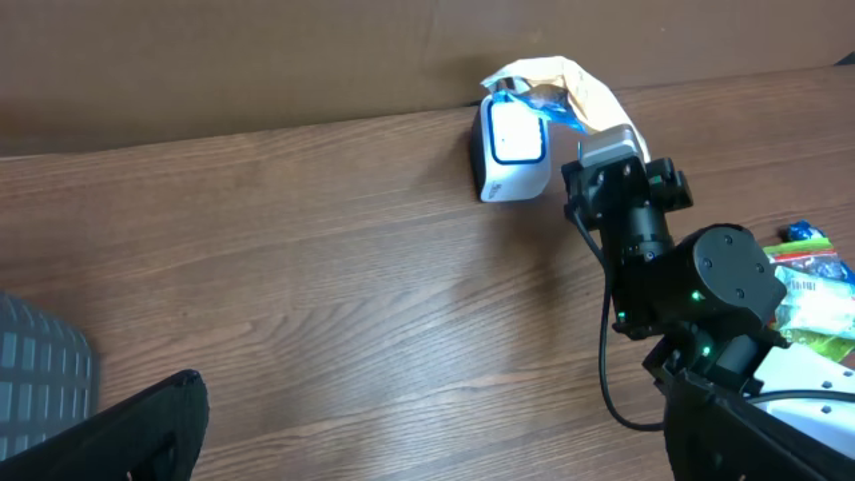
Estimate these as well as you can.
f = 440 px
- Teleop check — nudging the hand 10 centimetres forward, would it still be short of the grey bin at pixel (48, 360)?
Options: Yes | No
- Yes
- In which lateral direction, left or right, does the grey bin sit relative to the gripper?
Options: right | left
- left
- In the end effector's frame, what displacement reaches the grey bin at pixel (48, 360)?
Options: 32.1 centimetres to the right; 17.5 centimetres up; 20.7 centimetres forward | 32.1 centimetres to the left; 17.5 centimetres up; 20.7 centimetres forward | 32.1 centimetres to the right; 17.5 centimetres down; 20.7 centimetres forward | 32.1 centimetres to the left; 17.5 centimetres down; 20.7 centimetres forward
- 32.1 centimetres to the left; 17.5 centimetres down; 20.7 centimetres forward
